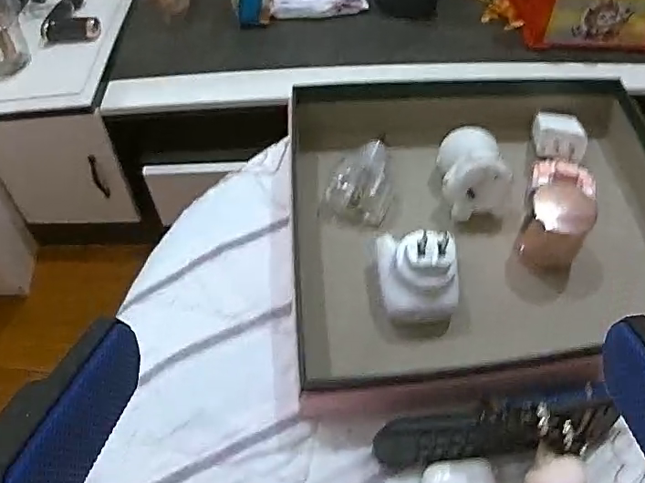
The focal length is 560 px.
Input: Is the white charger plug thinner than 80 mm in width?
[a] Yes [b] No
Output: a
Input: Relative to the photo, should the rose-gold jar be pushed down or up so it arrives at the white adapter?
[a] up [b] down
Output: a
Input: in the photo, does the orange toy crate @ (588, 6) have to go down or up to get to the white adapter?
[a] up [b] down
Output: b
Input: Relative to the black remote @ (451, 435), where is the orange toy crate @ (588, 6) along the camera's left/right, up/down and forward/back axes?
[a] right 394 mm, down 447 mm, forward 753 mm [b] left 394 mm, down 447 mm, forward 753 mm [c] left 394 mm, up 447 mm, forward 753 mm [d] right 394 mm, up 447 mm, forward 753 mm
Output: d
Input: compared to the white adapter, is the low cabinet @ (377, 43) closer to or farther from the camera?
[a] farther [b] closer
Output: a
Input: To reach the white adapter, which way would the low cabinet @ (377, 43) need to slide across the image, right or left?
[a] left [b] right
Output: b
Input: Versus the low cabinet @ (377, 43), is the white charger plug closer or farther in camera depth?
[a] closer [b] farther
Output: a
